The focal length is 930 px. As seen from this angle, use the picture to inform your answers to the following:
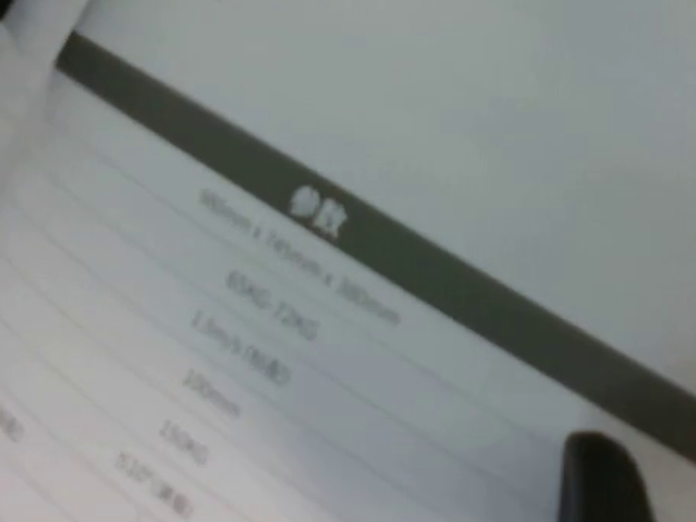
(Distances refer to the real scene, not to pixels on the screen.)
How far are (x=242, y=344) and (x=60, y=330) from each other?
0.143 feet

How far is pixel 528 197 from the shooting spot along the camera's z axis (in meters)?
0.153

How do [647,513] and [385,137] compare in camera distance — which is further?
[385,137]

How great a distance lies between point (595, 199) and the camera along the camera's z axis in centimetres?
14.8

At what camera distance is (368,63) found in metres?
0.171

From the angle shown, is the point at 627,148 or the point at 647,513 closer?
the point at 647,513

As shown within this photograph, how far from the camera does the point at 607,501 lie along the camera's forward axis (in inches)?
3.76

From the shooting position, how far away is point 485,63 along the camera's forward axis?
16.0 cm

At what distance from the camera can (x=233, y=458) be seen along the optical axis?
169mm

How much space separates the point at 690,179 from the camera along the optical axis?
14.2cm

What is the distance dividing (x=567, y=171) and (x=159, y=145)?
0.275ft

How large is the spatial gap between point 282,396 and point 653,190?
7.3cm

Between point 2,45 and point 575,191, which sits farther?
point 2,45

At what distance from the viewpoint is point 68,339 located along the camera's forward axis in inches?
7.54

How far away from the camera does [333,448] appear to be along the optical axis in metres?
0.161

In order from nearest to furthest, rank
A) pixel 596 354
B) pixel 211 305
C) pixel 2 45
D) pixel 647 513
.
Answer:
pixel 647 513 < pixel 596 354 < pixel 211 305 < pixel 2 45

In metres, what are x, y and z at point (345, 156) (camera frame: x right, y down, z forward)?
(0.000, -0.019, 0.170)

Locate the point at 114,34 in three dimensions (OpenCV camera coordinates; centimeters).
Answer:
(-5.0, -4.9, 20.4)

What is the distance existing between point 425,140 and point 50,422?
93mm

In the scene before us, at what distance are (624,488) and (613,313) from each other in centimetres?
5.0

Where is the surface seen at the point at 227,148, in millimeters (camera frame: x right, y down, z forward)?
(-23, -22, 182)

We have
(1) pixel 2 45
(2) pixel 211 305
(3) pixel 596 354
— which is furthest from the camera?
(1) pixel 2 45

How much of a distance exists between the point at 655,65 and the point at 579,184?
0.022m
